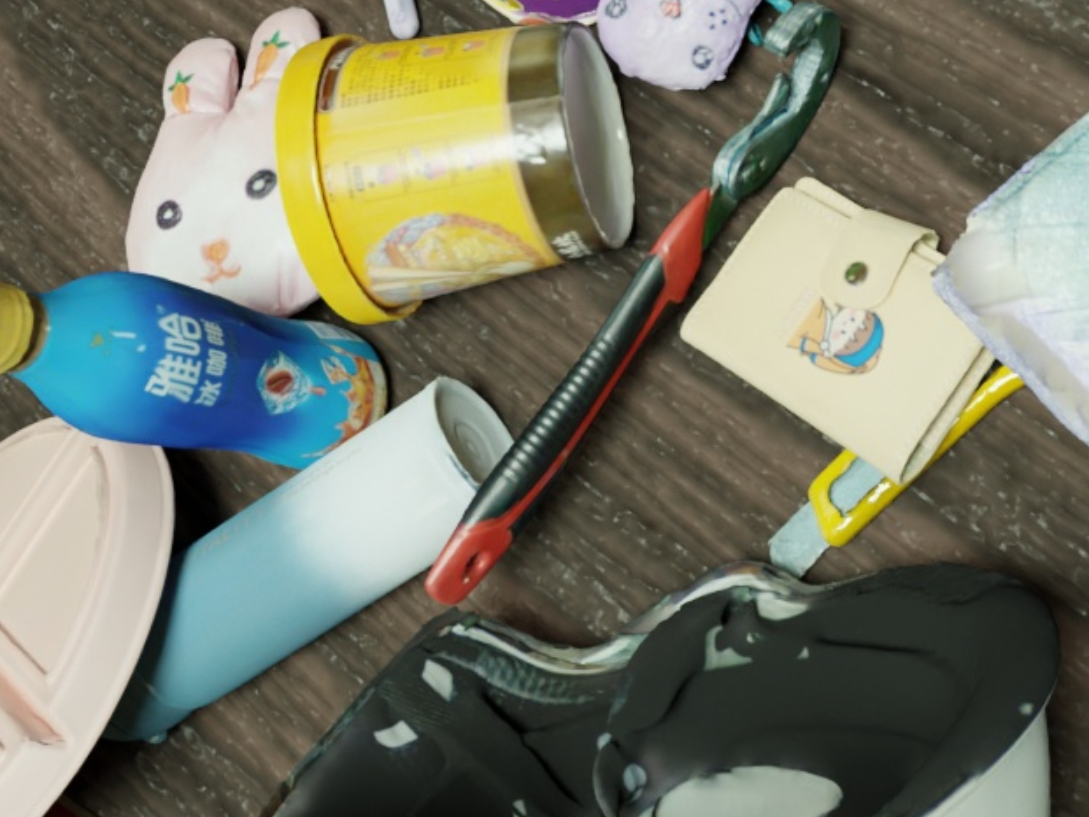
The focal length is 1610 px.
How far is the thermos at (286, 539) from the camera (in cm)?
67.7
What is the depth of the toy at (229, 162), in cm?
73.5
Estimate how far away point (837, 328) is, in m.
0.601
